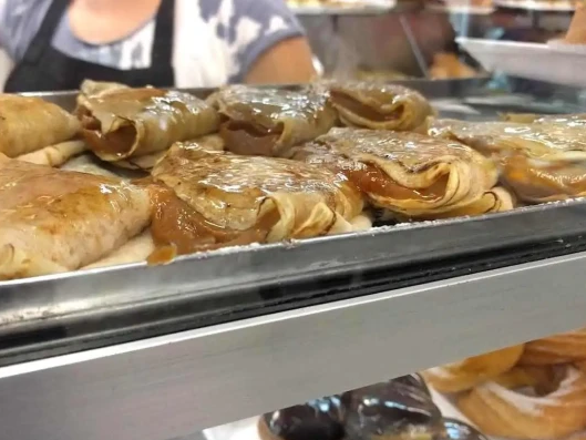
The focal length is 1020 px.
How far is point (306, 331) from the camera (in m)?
0.43
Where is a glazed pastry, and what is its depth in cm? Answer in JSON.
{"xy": [13, 222], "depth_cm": 42.3}
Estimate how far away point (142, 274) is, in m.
0.41
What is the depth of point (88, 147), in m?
0.60
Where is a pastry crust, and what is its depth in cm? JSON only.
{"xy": [407, 170], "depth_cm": 52.1}
